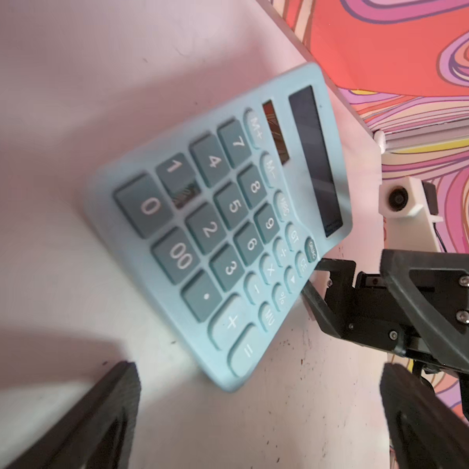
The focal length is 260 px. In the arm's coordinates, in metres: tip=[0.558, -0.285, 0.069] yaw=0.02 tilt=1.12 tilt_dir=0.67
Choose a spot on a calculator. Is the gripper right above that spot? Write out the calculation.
Calculator: pixel (217, 212)
Where the gripper would land: (209, 362)
Offset right in the picture ~ -0.005 m, ignoring height (the point only appears right of the landing spot because of the viewpoint)
Offset up in the picture ~ 0.059 m
Picture right, in the arm's axes = (cos(yaw), sin(yaw)) = (cos(0.02), sin(0.02)) = (1.000, 0.020)
Picture up, in the arm's axes = (-sin(yaw), cos(yaw)) = (-0.020, 1.000)
Move = offset right * picture right + offset up * picture up = -0.005 * (1.000, 0.020) + 0.059 * (-0.020, 1.000) = (-0.006, 0.059) m
New position = tip + move = (0.558, -0.285) + (-0.006, 0.059) = (0.552, -0.226) m
Distance to move = sqrt((-0.006)**2 + 0.059**2) = 0.059 m
Lined up (within 0.02 m)? 0.059 >= 0.02, so no
